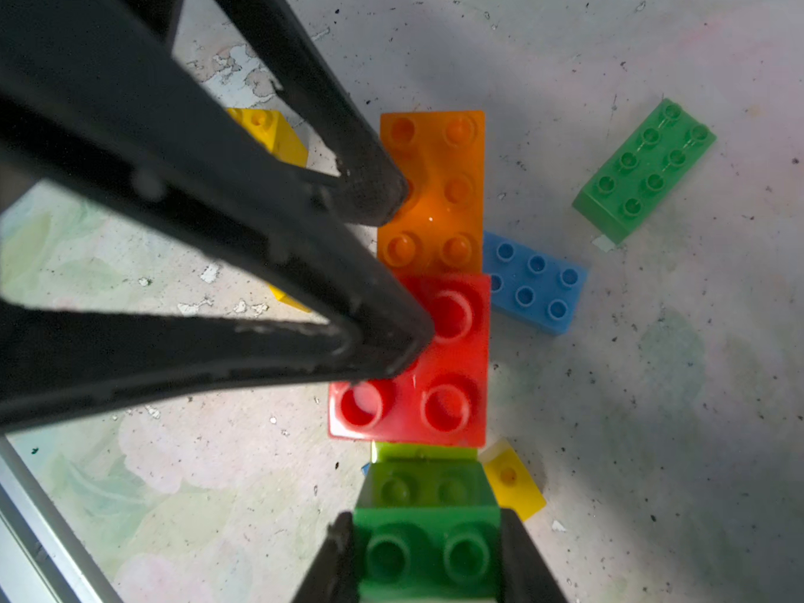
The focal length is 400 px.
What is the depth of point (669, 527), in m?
0.191
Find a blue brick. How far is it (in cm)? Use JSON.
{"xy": [535, 283], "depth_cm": 19.7}
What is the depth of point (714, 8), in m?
0.235
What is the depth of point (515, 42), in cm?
24.4
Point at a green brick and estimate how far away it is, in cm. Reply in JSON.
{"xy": [633, 180], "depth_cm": 20.3}
